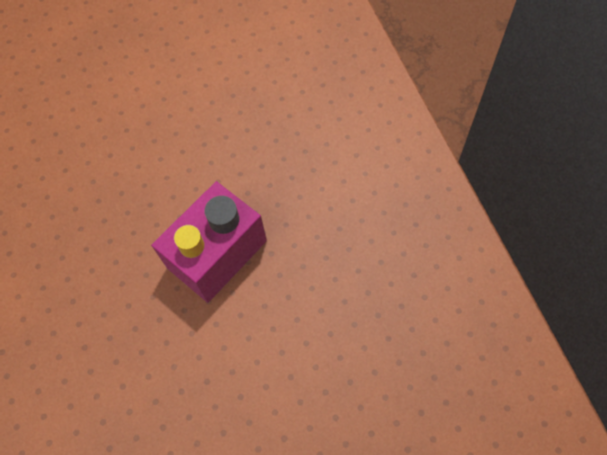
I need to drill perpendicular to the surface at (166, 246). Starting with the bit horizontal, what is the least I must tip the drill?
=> 90°
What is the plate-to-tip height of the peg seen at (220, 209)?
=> 0.015 m
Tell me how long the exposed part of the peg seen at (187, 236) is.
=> 0.015 m
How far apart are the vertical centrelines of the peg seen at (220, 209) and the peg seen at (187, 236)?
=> 0.027 m
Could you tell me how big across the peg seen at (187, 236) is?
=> 0.016 m
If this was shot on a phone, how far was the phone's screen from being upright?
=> 65°
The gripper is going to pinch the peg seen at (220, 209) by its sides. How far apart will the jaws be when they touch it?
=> 0.021 m
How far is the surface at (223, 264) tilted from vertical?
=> 0°
